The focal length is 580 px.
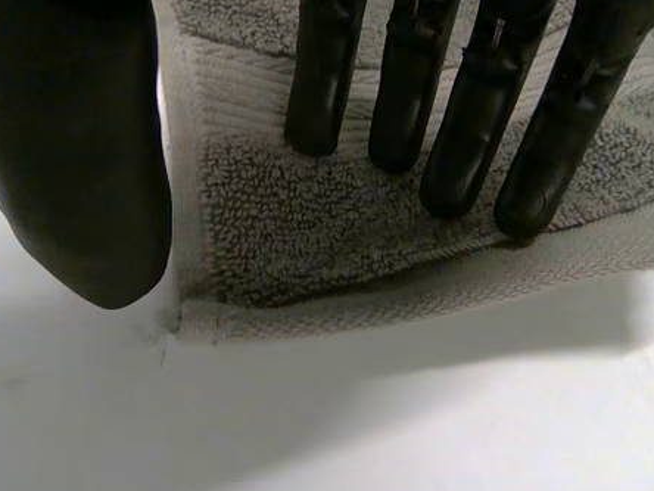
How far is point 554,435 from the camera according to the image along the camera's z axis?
0.510 feet

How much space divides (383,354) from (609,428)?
75 mm

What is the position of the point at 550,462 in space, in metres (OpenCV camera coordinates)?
(0.059, 0.057, 0.151)

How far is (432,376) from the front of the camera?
148mm

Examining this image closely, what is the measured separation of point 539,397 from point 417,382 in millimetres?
40

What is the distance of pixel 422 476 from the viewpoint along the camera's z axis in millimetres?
135

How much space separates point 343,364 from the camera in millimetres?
139

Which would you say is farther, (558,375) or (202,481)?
(558,375)

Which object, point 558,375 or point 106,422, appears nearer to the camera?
point 106,422

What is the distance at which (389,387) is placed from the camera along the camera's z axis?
0.14 meters

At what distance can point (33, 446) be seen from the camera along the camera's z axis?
113 millimetres

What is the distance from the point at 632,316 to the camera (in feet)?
0.64

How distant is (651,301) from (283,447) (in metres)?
0.15

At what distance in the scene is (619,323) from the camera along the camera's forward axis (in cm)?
19.1

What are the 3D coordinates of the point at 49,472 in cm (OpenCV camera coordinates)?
(-5.4, 4.5, 11.2)

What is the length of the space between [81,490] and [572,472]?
0.12 metres

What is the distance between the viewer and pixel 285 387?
5.22 inches

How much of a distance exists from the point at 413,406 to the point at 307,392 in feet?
0.09

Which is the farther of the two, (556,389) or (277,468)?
(556,389)

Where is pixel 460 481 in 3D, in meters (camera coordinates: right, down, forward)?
(0.032, 0.057, 0.138)

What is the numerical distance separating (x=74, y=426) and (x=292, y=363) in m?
0.05
